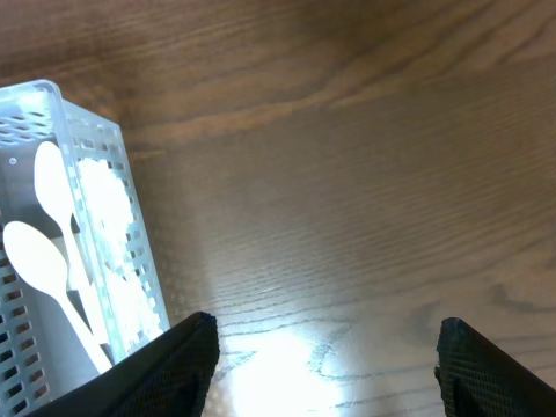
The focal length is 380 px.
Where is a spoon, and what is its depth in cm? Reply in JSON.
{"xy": [49, 172], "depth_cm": 29.6}
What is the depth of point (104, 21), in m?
0.30
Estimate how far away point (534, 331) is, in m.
0.33
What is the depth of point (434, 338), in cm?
32.5
